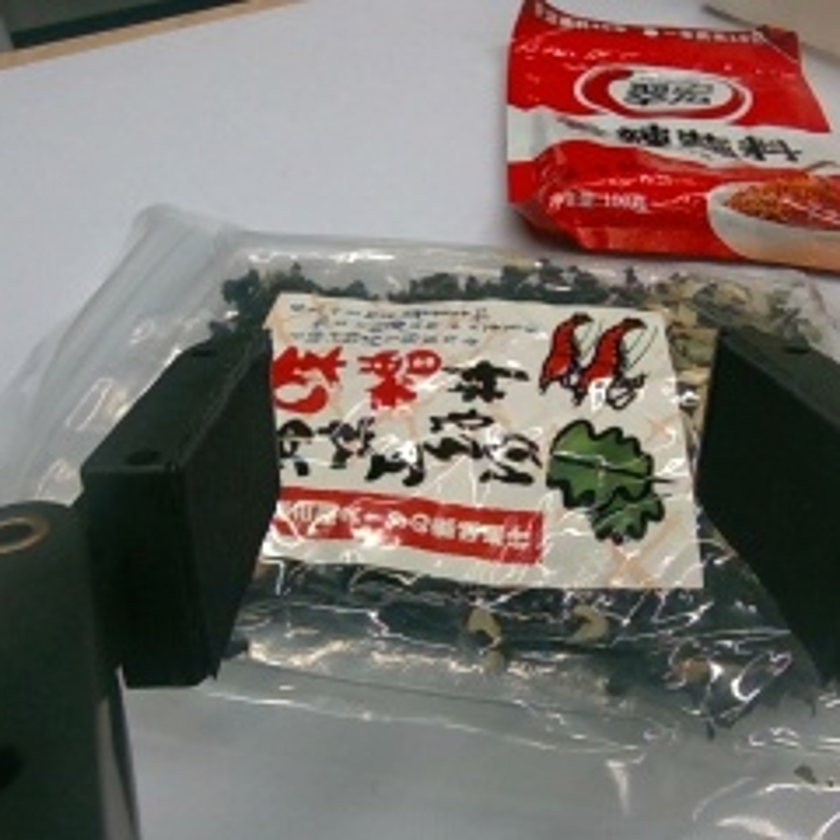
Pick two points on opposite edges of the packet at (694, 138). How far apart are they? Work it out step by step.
Actual size ≈ 14.7 cm
Opposite edges: (510, 119), (830, 153)
Apparent size = √((830 − 510)² + (153 − 119)²) = 322 px
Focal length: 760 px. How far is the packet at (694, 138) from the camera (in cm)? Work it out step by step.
Depth = focal length × actual size / apparent size = 760 × 14.7 / 322 = 34.7 cm
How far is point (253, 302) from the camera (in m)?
0.247
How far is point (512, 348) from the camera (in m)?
0.221
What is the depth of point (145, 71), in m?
0.400
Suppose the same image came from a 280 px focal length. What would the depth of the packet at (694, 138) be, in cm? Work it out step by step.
Depth = focal length × actual size / apparent size = 280 × 14.7 / 322 = 12.8 cm
